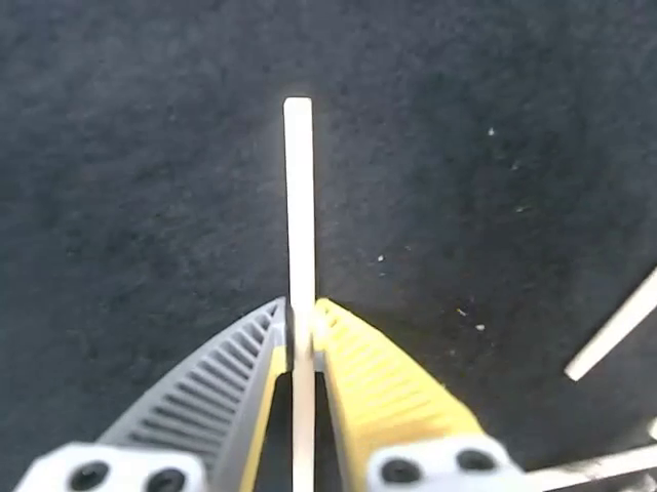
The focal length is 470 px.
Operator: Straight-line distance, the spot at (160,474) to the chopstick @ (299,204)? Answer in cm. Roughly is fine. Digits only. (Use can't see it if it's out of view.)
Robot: 6
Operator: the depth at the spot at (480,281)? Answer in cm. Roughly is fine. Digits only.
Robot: 12
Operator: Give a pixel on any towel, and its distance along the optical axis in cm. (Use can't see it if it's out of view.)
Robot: can't see it
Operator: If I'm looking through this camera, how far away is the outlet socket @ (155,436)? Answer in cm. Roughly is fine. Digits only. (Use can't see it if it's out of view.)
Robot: can't see it
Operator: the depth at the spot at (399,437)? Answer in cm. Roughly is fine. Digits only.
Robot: 8
